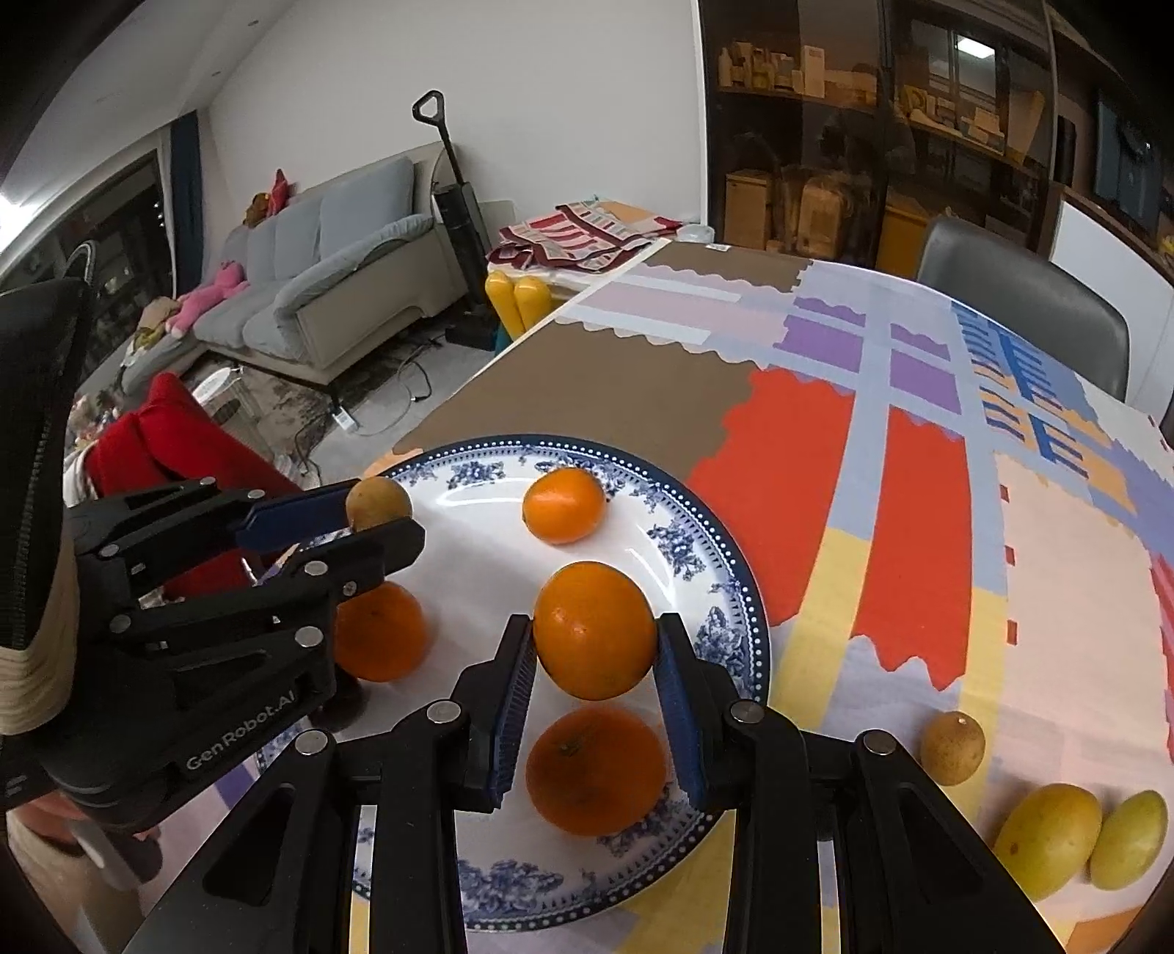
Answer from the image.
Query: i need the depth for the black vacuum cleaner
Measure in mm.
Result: 1372 mm
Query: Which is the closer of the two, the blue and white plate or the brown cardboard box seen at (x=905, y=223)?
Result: the blue and white plate
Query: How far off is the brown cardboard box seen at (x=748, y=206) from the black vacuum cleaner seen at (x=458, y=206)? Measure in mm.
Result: 1065 mm
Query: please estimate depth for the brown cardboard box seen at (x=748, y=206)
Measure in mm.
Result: 937 mm
